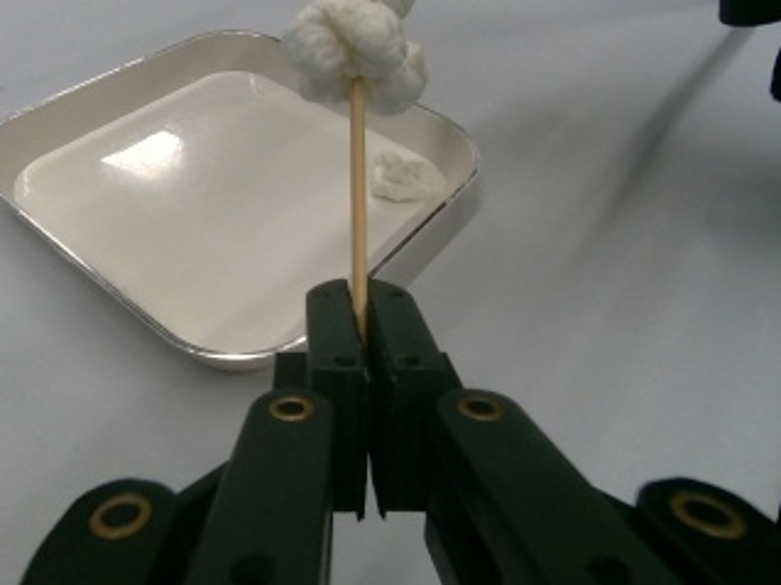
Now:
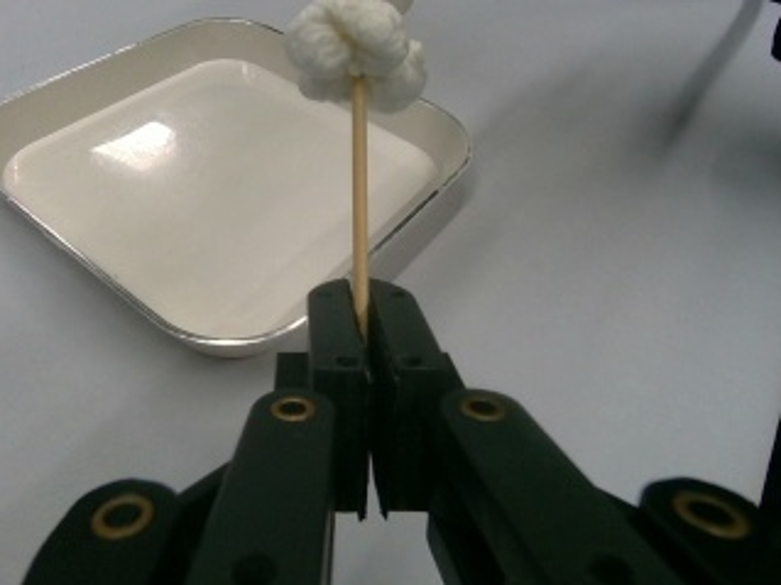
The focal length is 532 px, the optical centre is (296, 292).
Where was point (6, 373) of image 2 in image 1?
[14, 385]
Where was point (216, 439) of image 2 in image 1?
[222, 452]
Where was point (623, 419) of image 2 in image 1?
[633, 434]
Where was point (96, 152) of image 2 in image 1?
[105, 165]
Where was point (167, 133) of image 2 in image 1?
[175, 145]
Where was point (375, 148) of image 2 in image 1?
[378, 154]
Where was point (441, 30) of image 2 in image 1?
[449, 40]
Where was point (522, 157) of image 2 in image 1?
[530, 167]
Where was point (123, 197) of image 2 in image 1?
[131, 209]
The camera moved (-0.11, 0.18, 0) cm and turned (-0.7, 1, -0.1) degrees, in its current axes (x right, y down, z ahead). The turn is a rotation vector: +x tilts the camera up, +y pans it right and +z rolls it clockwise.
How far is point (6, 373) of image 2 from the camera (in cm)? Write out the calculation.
In image 1: (14, 385)
Lens distortion: small
Without the rotation = (14, 385) rotated by (0.7, -1, 0.1) degrees = (2, 379)
Disparity in y = 379 - 373 = 6 px, too small to triangulate
Depth by eye: about 15.0 cm
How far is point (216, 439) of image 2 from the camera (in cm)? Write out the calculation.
In image 1: (222, 452)
Lens distortion: small
Without the rotation = (222, 452) rotated by (0.7, -1, 0.1) degrees = (213, 445)
Disparity in y = 445 - 439 = 6 px, too small to triangulate
Depth by eye: about 14.2 cm
